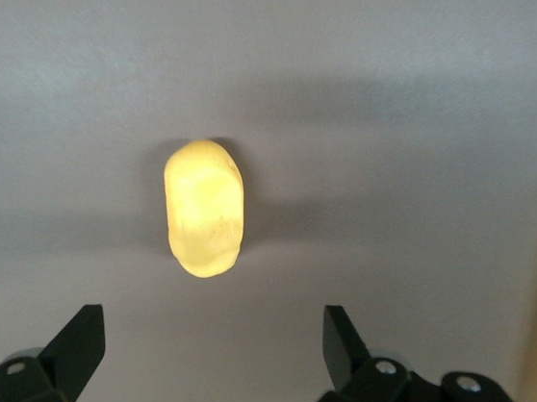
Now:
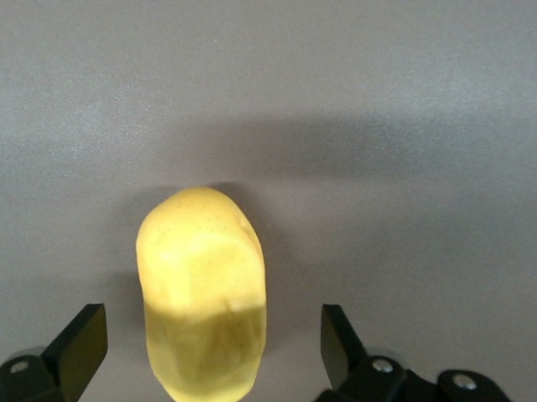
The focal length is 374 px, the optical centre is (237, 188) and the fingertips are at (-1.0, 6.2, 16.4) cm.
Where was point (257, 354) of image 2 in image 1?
[236, 243]
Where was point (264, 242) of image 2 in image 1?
[245, 177]
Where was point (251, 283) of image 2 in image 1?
[234, 200]
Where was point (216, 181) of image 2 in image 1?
[213, 135]
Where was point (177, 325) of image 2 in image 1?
[190, 225]
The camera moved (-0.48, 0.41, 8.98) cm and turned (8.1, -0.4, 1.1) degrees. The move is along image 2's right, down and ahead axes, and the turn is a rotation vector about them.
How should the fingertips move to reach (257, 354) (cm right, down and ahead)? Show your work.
Same point in image 1: (236, 243)
Lens distortion: small
With the camera's turn undone = (236, 243) rotated by (-8.1, 0.4, -1.1) degrees = (240, 299)
Disparity in y = 299 - 354 = -55 px
Pixels from centre = 299 - 188 = 111 px
Depth = (focal length · move down - pixels from centre · move ahead) / disparity = (374 · 0.41 - 111 · 8.98) / (-55) = (153.34 - 996.78) / (-55) = -843.44 / (-55) = 15.3 cm
Right of the camera = (x - centre x) · depth / focal length = (257 - 237) · 15.3 / 374 = 0.8 cm
Down from the camera = (y - centre y) · depth / focal length = (354 - 188) · 15.3 / 374 = 6.8 cm
From the fingertips = (right, down, depth) - fingertips = (0.8, 6.8, 15.3) - (-1.0, 6.2, 16.4) = (1.8, 0.6, -1.1) cm
Would the fingertips close on that exact spot? yes
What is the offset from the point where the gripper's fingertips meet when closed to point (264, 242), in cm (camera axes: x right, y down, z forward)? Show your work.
Same point in image 1: (245, 177)
Lens distortion: small
With the camera's turn undone = (245, 177) rotated by (-8.1, 0.4, -1.1) degrees = (248, 230)
Disparity in x = 248 - 264 = -16 px
Pixels from centre = 248 - 237 = 11 px
Depth = (focal length · move right - pixels from centre · move ahead) / disparity = (374 · (-0.48) - 11 · 8.98) / (-16) = (-179.52 - 98.78) / (-16) = -278.3 / (-16) = 17.4 cm
Right of the camera = (x - centre x) · depth / focal length = (264 - 237) · 17.4 / 374 = 1.3 cm
Down from the camera = (y - centre y) · depth / focal length = (242 - 188) · 17.4 / 374 = 2.5 cm
From the fingertips = (right, down, depth) - fingertips = (1.3, 2.5, 17.4) - (-1.0, 6.2, 16.4) = (2.3, -3.7, 1.0) cm
Would the fingertips close on that exact spot? no
